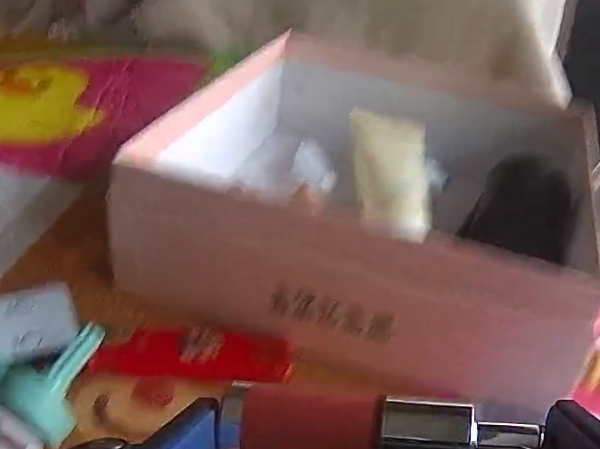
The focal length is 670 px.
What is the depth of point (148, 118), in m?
0.423
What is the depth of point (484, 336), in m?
0.243
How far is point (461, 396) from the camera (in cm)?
26.1
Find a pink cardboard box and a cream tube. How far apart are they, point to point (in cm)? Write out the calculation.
Pink cardboard box: pixel (436, 317), depth ≈ 24.3 cm
Cream tube: pixel (391, 172), depth ≈ 34.9 cm
Offset in the image plane ≈ 6.8 cm
Depth offset = 34.9 - 24.3 = 10.6 cm
Straight-line distance = √(offset in the image plane² + depth offset²) = √(6.8² + 10.6²) = 12.6 cm
